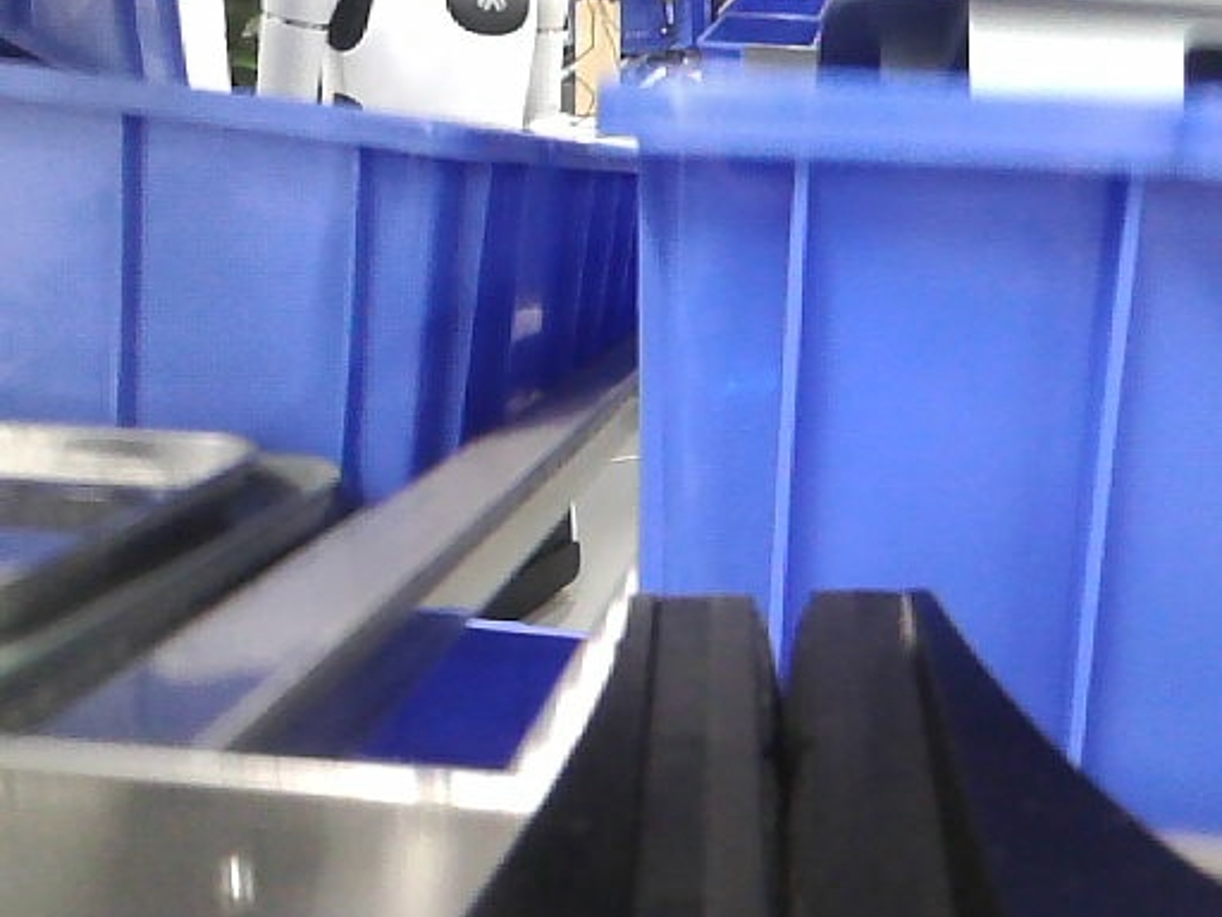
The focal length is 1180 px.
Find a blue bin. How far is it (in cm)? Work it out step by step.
Pixel: (347, 285)
Endpoints: (283, 450), (329, 109)
Apparent size = sqrt((329 - 283)^2 + (450 - 109)^2) = 344 px
Actual size ≈ 14.7 cm
Depth = focal length * actual size / apparent size = 1180 * 14.7 / 344 = 50.4 cm
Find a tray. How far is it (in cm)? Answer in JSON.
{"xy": [87, 493], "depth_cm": 45.6}
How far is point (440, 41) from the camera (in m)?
1.785
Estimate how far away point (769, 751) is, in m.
0.091
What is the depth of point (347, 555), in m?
0.380
